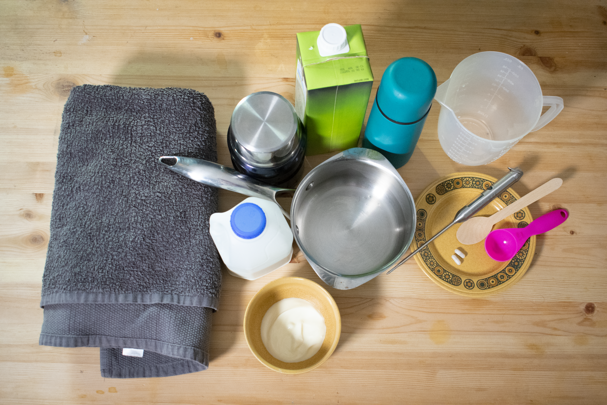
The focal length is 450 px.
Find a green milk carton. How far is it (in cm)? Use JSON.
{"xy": [332, 87], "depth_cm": 50.1}
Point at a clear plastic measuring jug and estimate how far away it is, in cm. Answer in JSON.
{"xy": [490, 107], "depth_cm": 65.0}
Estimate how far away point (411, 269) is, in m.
0.609
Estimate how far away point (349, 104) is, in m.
0.536
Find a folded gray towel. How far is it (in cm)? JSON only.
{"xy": [131, 232], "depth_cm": 55.2}
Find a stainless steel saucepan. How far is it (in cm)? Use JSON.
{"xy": [333, 211], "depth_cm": 60.4}
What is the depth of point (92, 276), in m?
0.539
